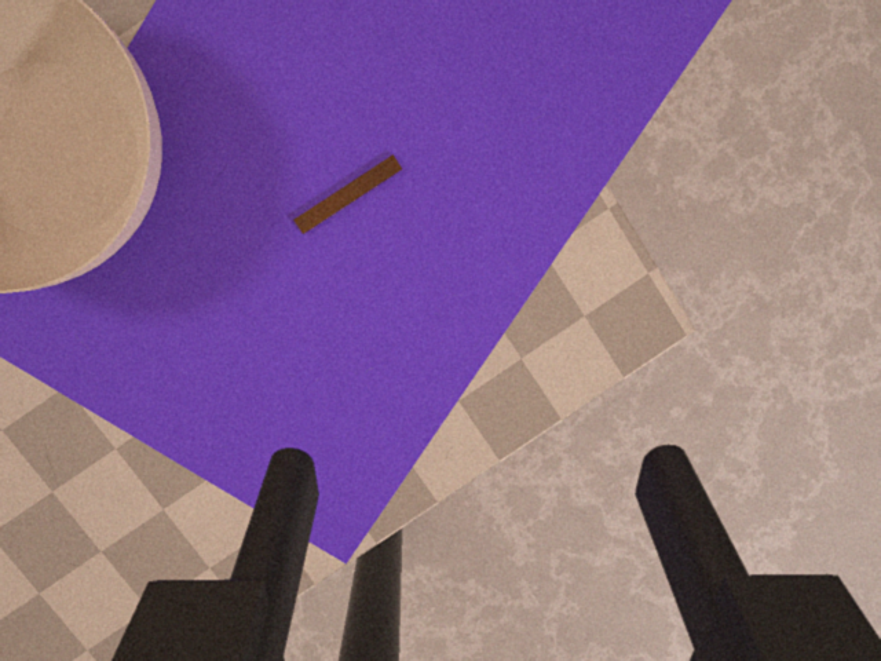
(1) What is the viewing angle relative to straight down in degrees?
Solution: ~7°.
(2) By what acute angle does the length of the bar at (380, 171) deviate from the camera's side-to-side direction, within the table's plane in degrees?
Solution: ~33°.
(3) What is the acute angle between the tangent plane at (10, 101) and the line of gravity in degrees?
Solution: ~90°.
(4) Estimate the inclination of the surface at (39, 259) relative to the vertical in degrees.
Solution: ~42°.
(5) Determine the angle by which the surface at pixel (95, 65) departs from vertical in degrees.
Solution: ~48°.
